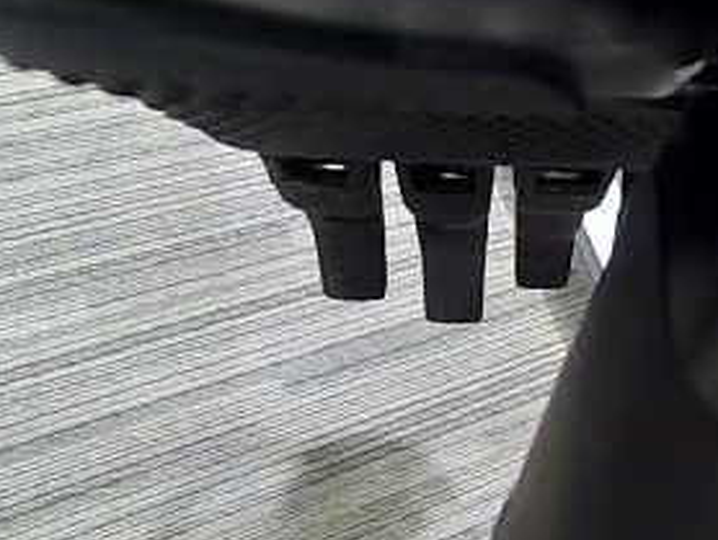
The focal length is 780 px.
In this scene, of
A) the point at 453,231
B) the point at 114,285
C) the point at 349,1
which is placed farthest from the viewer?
the point at 114,285

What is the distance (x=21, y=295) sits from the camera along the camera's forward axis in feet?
2.23

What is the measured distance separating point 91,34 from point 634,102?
0.05 meters

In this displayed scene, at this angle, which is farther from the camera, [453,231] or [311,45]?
[453,231]

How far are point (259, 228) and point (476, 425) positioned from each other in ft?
0.82

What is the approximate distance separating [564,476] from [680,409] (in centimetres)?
1.7

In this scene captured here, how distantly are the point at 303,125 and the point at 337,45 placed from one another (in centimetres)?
2.9

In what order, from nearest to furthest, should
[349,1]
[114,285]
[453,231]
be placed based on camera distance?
[349,1] < [453,231] < [114,285]

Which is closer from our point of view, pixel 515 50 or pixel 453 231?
pixel 515 50

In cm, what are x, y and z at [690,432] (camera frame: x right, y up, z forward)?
(2.7, -1.3, 6.0)

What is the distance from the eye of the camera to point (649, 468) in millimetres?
63

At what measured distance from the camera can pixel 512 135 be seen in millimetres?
92

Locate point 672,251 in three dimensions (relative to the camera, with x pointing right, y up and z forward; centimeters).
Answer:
(2.6, 0.2, 6.2)

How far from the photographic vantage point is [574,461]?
7.2 centimetres

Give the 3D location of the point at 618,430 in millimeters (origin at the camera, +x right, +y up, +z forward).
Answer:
(23, -14, 67)

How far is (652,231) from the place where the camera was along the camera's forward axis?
0.07 meters

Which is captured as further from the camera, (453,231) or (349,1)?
(453,231)

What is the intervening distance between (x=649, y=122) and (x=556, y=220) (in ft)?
0.22

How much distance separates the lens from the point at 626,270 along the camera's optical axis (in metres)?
0.07

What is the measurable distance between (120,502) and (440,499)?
240 mm

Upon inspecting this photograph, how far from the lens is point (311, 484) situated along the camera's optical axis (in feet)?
2.12

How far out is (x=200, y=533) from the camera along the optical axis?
0.63 metres

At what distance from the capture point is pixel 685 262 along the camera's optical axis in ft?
0.20
